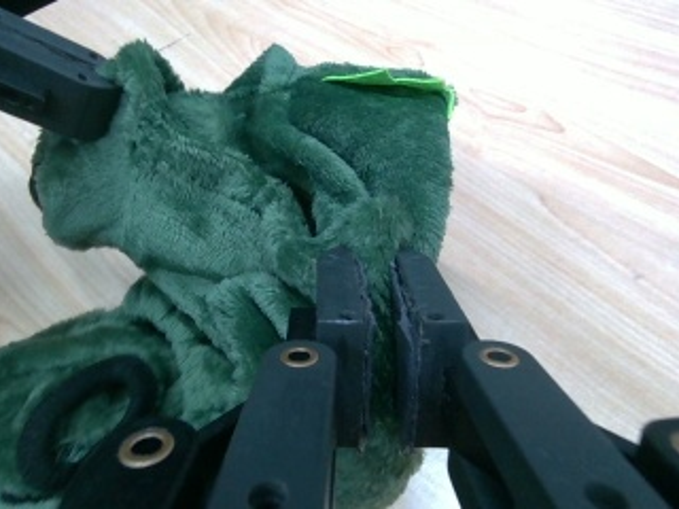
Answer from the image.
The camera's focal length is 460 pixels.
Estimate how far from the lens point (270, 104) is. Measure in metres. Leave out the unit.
0.151

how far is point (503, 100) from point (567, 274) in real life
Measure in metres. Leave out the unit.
0.122

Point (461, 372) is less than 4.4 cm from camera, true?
No

